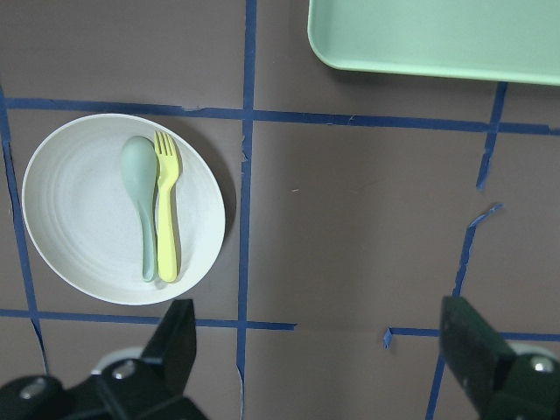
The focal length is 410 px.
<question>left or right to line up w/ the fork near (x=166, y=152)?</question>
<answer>Left</answer>
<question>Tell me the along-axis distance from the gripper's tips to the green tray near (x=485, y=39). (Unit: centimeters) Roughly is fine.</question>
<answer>25 cm</answer>
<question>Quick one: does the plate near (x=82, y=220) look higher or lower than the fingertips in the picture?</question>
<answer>Higher</answer>
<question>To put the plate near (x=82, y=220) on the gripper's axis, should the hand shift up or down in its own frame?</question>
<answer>Down</answer>
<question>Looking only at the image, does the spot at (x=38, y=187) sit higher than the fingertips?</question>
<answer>Yes</answer>
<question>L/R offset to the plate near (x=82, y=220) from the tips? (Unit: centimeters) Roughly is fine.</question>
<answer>Left: 23 cm</answer>
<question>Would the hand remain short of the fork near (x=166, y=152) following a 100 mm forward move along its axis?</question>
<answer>Yes</answer>
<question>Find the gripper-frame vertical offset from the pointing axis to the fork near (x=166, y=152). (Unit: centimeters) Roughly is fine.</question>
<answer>Up: 4 cm</answer>
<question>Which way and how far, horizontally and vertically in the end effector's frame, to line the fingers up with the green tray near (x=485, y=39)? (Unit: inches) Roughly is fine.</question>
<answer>Right: 6 in; up: 6 in</answer>
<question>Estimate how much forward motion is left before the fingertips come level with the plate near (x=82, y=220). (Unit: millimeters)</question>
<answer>268 mm</answer>
